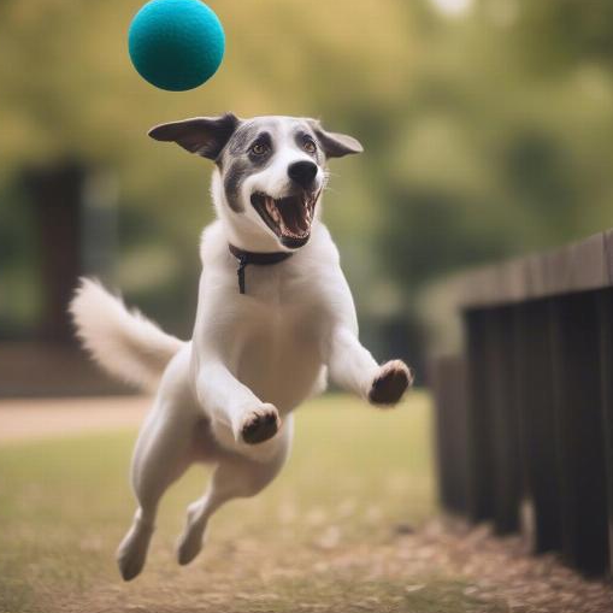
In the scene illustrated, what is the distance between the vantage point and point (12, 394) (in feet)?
64.9

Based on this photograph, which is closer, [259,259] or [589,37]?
[259,259]

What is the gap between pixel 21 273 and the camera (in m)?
29.8

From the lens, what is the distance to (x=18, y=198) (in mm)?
26206

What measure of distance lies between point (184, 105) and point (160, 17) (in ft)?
48.9

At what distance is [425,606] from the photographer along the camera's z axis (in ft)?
15.5

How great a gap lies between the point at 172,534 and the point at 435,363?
7.50 ft

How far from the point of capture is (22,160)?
20.1 m

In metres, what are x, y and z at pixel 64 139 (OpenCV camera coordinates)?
(-4.14, -2.86, 19.40)

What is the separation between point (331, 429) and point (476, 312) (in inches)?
286

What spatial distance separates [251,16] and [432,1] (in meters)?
6.40

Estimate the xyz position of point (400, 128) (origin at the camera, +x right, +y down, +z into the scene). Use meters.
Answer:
(2.14, -4.06, 25.86)

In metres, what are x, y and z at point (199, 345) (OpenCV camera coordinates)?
(-0.39, 0.14, 4.17)

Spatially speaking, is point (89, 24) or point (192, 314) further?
point (192, 314)

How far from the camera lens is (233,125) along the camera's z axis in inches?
170

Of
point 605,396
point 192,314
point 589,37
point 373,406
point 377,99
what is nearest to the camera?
point 373,406

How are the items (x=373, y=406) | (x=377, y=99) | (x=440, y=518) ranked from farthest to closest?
(x=377, y=99) > (x=440, y=518) > (x=373, y=406)

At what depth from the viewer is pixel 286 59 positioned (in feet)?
66.7

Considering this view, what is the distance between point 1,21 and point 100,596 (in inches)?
619

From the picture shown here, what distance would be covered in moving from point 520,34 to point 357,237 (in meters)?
9.02

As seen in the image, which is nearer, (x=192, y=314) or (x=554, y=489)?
(x=554, y=489)

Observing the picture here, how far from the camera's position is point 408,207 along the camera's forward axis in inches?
1065

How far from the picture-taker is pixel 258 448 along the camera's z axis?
4617 millimetres
